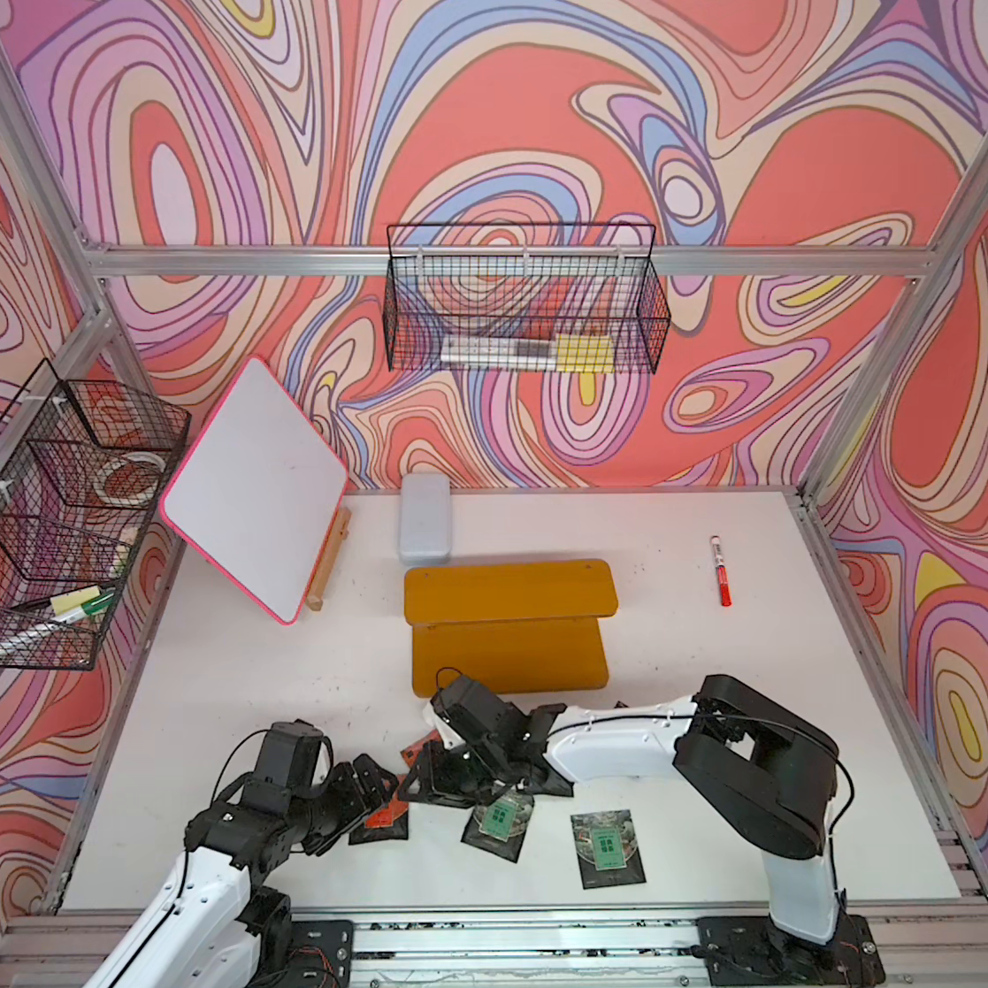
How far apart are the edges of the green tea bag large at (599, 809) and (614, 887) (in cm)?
9.0
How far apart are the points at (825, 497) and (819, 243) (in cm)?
49.2
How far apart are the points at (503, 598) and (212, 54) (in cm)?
74.1
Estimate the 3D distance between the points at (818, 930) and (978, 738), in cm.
43.8
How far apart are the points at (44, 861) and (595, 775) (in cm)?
72.7
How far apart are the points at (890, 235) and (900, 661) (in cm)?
63.1
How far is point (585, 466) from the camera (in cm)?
122.6
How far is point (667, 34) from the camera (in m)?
0.743
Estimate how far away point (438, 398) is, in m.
1.110
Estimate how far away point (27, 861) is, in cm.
80.5
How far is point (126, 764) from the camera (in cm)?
92.6
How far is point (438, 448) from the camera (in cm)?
118.7
